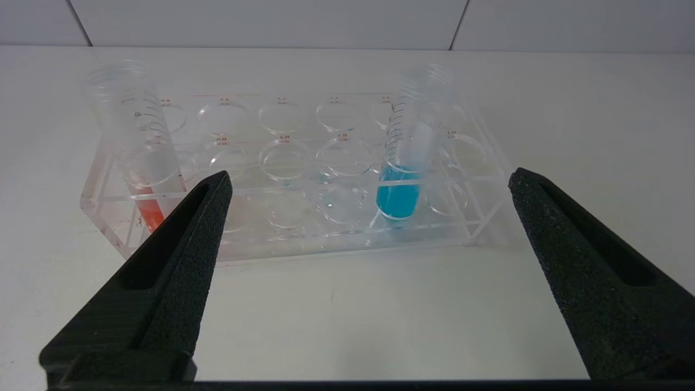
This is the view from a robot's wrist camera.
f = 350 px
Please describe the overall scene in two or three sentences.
A clear plastic rack with rows of round holes stands on a white surface. It holds two transparent tubes, one on the left containing red liquid and one on the right containing blue liquid. Two dark gripper fingers extend into view from the lower left and lower right.
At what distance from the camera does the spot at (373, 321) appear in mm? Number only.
230
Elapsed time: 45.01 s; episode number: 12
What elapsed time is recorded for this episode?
The recorded elapsed time is 45.01 s.
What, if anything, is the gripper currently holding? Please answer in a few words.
Nothing at all.
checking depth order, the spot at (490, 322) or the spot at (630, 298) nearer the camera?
spot at (630, 298)
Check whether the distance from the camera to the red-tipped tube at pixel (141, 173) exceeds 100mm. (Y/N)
Y
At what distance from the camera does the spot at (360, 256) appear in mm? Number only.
256
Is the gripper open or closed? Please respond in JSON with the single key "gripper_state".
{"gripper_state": "open"}
